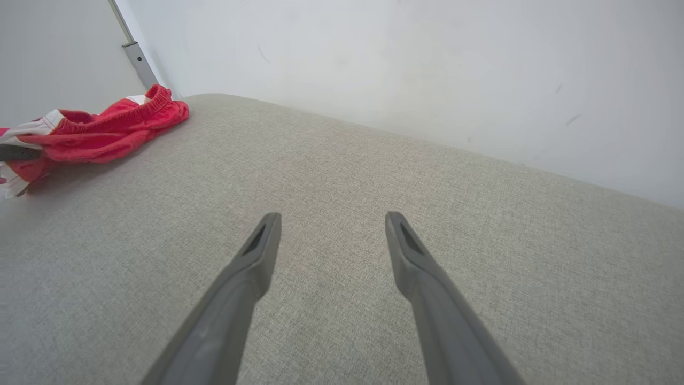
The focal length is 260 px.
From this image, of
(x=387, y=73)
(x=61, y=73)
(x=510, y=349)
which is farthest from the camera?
(x=61, y=73)

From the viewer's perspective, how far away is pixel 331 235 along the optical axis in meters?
0.198

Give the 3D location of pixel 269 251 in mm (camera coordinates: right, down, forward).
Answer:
(-24, 20, 88)

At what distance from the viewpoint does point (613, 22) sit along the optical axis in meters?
0.257

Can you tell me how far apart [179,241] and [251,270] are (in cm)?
16.3

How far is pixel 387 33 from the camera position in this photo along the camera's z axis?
1.291 ft

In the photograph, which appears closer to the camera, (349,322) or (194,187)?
(349,322)

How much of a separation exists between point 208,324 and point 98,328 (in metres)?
0.176

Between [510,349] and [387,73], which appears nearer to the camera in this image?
[510,349]

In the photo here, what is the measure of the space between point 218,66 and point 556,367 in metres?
0.791

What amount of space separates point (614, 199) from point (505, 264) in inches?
5.73

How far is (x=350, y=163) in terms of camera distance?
0.874 feet

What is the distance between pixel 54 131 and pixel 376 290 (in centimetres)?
34.6

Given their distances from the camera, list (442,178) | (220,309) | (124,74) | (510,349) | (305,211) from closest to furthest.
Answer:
(220,309), (510,349), (305,211), (442,178), (124,74)

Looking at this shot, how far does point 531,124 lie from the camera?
0.361 meters

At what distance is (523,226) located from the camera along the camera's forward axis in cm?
19.7

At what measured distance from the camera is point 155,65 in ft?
2.718

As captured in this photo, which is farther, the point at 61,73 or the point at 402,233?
the point at 61,73

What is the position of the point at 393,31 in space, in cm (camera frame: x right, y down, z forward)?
(7.9, -23.7, 38.7)

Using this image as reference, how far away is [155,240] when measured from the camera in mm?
209

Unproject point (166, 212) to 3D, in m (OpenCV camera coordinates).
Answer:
(-0.155, 0.019, 0.232)

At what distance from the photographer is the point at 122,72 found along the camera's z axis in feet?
2.484

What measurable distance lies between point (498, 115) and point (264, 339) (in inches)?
16.05
